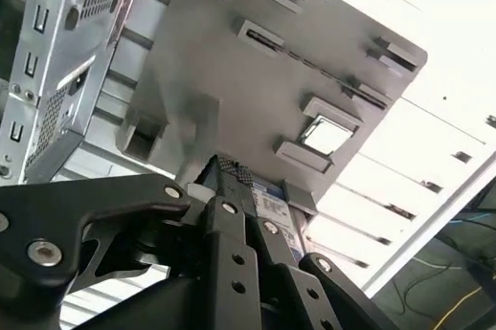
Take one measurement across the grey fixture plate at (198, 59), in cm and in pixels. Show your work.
Real size ≈ 21.6 cm
Edge pixels: (155, 41), (372, 131)
Size in pixels = √((372 - 155)² + (131 - 41)²) = 235 px
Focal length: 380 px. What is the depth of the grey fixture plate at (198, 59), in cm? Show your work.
Distance = focal length × real size / size in pixels = 380 × 21.6 / 235 = 34.9 cm
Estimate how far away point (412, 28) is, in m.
0.318
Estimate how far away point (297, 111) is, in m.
0.351
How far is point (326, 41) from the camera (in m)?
0.317
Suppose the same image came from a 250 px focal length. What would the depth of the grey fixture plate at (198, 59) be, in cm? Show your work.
Distance = focal length × real size / size in pixels = 250 × 21.6 / 235 = 23.0 cm
